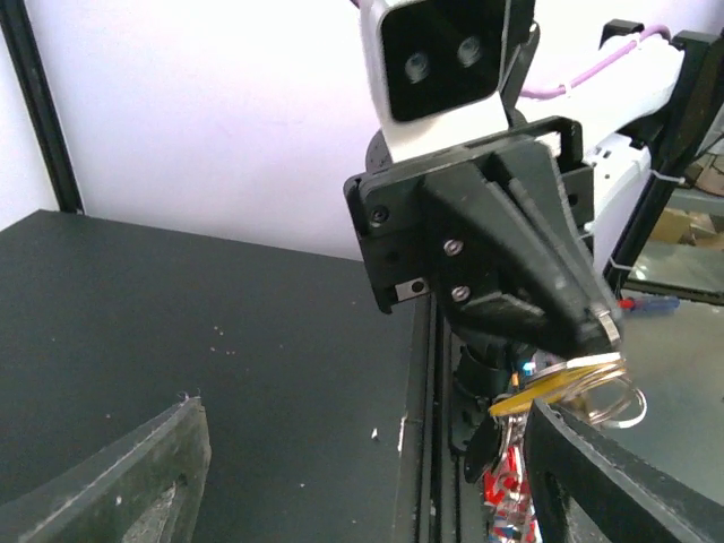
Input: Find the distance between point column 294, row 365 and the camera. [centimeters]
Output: 55.6 cm
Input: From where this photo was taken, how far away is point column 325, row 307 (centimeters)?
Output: 65.6 cm
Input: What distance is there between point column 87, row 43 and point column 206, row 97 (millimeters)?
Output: 199 mm
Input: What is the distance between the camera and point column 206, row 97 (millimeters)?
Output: 719 mm
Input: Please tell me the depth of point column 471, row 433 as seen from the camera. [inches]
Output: 19.2 in
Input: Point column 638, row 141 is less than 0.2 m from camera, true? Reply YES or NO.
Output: NO
